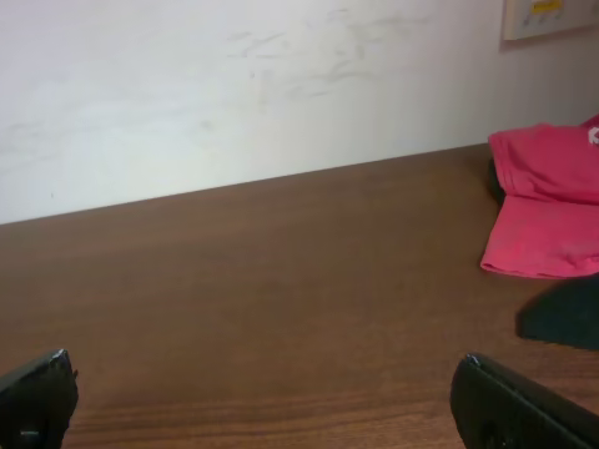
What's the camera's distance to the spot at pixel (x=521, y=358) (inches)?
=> 11.6 inches.
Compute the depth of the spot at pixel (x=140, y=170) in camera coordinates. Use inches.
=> 23.6 inches.
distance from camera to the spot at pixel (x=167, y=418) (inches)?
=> 11.1 inches.
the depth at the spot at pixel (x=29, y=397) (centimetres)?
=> 7.2 centimetres.
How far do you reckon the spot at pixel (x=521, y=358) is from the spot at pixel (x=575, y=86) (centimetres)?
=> 48.2 centimetres.
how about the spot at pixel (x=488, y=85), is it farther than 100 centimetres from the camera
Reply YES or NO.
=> NO.
